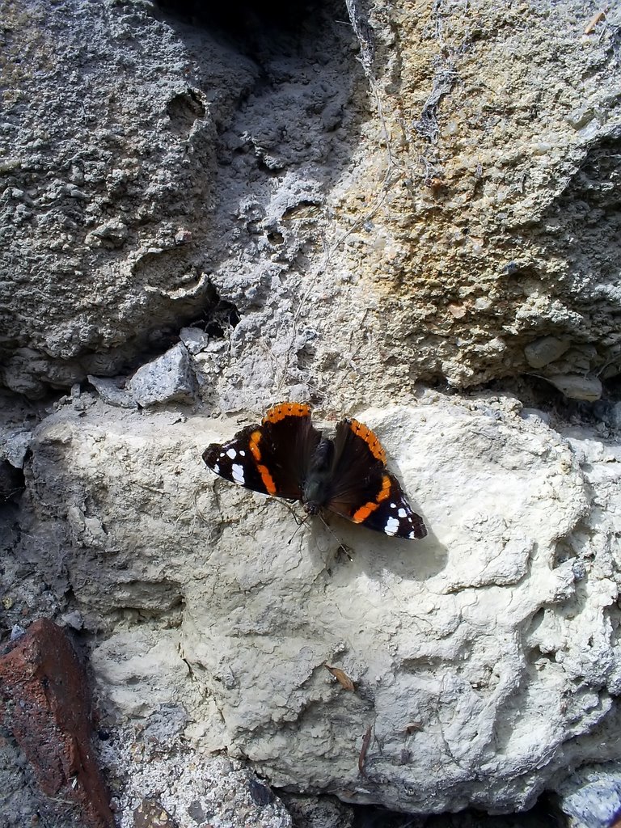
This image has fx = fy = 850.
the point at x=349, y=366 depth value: 22.8 cm
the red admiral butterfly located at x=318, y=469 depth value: 22.1 cm
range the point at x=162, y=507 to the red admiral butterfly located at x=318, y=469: 4.2 cm
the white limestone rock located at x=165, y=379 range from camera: 22.7 cm
